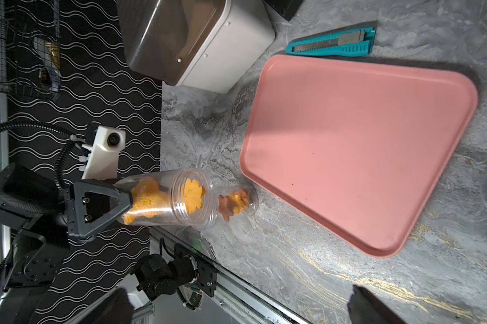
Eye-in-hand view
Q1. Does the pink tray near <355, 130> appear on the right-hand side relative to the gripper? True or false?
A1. True

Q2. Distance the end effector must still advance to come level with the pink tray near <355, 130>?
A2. 24.8 cm

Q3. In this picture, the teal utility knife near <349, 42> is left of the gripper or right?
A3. Right

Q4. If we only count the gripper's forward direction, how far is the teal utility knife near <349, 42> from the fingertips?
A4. 29.2 cm

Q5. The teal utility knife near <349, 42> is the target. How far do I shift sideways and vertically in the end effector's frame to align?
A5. Right by 14.5 cm, then up by 10.2 cm

